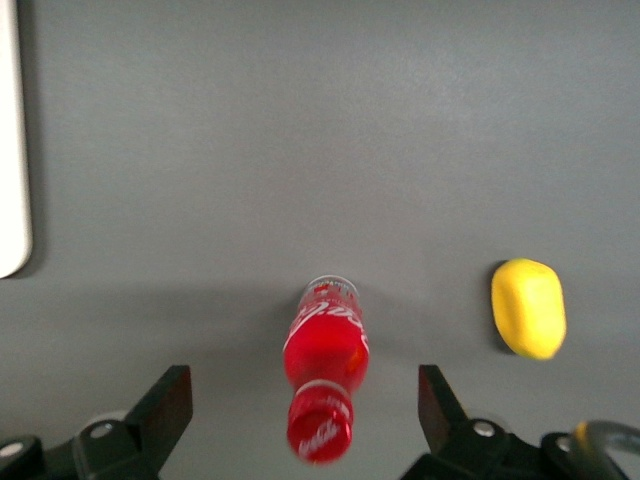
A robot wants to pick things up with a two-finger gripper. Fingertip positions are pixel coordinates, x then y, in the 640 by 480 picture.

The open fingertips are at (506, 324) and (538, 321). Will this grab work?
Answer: No

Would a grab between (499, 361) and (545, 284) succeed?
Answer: No

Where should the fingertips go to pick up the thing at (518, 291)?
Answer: [[474, 309], [567, 311]]

